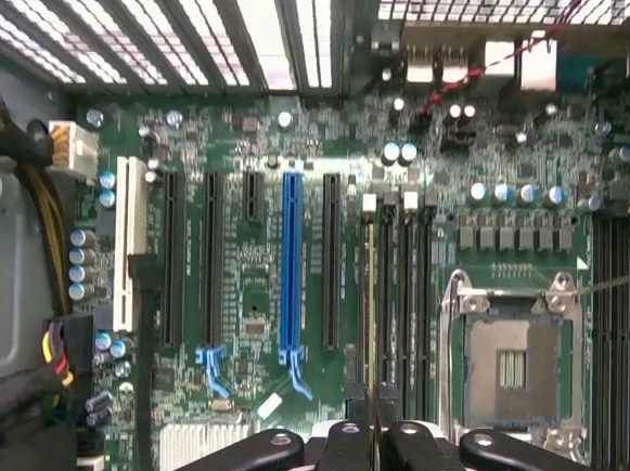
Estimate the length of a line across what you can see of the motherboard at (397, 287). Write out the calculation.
Actual size ≈ 26.9 cm
Edges: (74, 298), (592, 281)
Size in pixels = √((592 − 74)² + (298 − 281)²) = 518 px
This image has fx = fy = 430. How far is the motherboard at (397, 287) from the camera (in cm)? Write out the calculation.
Depth = focal length × actual size ÷ size in pixels = 430 × 26.9 ÷ 518 = 22.3 cm
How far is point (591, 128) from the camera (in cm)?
22.8
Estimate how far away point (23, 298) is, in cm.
19.8
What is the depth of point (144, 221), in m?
0.219
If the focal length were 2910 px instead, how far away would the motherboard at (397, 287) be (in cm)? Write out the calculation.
Depth = focal length × actual size ÷ size in pixels = 2910 × 26.9 ÷ 518 = 151.1 cm
